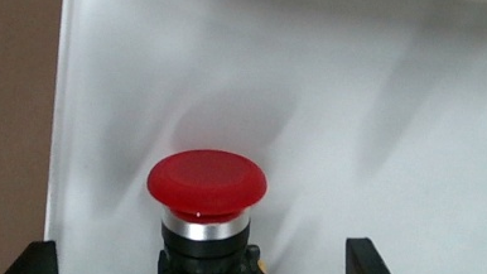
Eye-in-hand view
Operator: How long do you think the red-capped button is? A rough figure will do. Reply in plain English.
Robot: End to end, the red-capped button spans about 4 centimetres.
